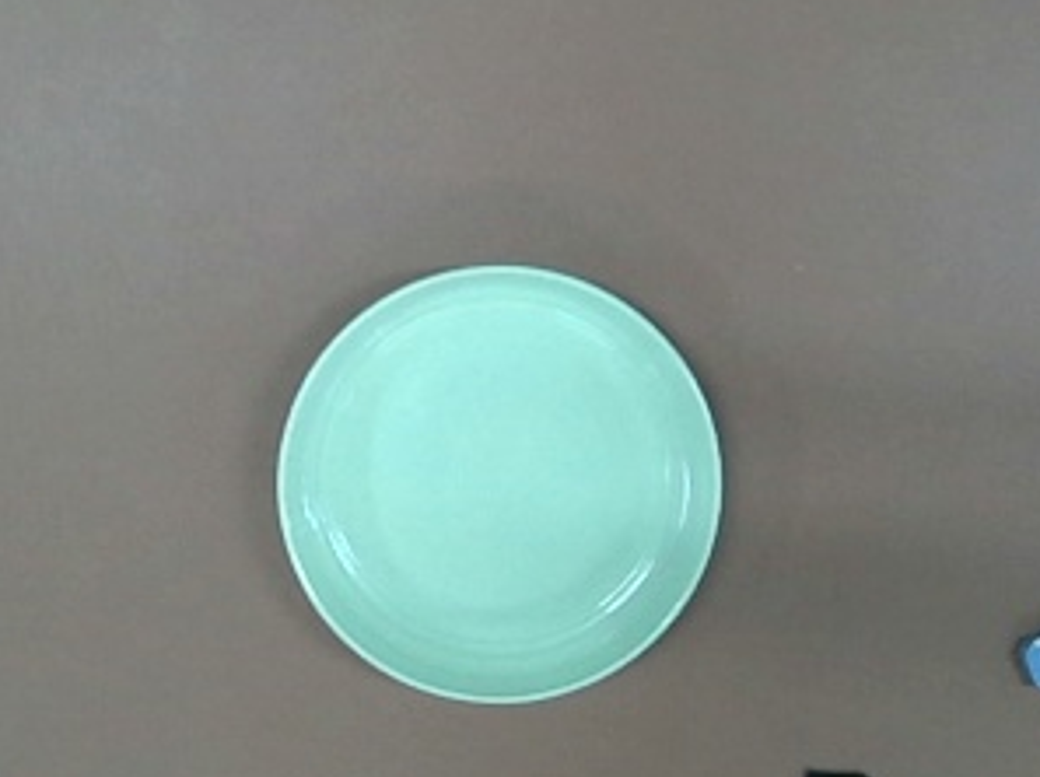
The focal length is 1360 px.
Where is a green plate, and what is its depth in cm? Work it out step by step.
Position in the image: (498, 460)
Edge pixels: (278, 484), (719, 484)
Span in pixels = 719 - 278 = 441 px
Real span ~ 20.0 cm
Distance = focal length * real span / span in pixels = 1360 * 20.0 / 441 = 61.7 cm
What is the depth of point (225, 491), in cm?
63.6
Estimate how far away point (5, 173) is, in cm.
62.3
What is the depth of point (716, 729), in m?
0.647
